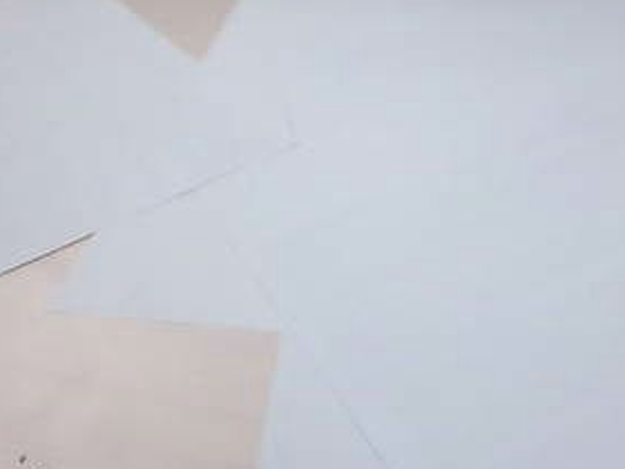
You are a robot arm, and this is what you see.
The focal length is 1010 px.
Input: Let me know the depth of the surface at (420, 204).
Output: 35.4 centimeters.
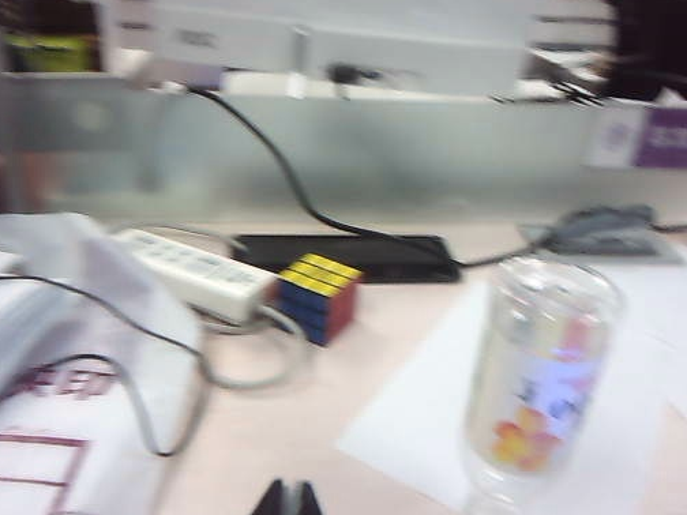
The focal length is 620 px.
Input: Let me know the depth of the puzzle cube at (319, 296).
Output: 54.9 centimeters.
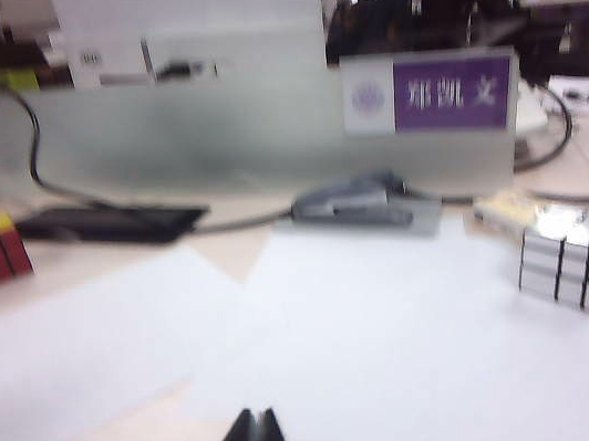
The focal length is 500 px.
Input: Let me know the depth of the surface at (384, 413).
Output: 31.3 centimeters.
